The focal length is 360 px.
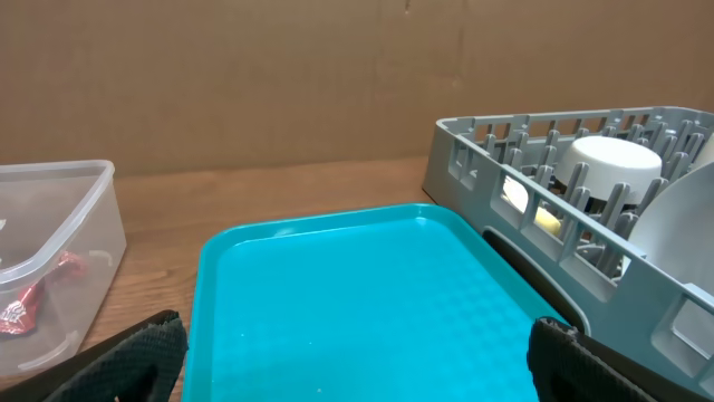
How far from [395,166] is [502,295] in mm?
318

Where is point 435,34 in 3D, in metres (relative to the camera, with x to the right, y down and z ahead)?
(0.123, -0.267, 0.573)

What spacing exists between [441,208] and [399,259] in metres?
0.11

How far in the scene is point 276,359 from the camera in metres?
0.28

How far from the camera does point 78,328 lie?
11.22 inches

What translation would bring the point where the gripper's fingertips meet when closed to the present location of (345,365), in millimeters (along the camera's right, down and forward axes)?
(-9, 93, 185)

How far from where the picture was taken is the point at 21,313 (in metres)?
0.23

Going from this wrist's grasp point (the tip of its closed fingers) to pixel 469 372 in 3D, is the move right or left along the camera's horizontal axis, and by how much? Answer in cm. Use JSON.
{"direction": "right", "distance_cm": 8.7}

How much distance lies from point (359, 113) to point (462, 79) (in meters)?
0.19

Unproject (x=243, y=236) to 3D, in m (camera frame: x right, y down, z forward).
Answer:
(-0.131, 0.039, 0.413)

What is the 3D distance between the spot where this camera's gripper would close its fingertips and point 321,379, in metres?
0.20

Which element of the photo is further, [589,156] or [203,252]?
[589,156]

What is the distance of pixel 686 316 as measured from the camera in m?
0.23

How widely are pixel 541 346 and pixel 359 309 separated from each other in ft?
0.83

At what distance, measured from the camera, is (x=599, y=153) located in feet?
1.43

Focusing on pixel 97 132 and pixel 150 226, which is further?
pixel 97 132

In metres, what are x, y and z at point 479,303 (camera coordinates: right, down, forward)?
(0.115, 0.096, 0.343)

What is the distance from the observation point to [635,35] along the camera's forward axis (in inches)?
26.30

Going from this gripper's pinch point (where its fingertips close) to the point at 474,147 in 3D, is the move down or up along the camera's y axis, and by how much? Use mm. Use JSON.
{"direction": "up", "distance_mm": 97}

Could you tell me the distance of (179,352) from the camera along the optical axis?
0.305ft

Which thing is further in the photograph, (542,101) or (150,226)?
(542,101)

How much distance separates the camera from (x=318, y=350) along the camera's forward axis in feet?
0.96

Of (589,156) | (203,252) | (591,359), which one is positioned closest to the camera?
(591,359)

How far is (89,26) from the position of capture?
1.509 ft

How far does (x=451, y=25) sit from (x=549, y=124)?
223mm

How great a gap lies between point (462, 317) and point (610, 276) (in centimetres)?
12.3

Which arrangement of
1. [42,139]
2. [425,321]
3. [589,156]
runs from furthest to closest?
[42,139]
[589,156]
[425,321]
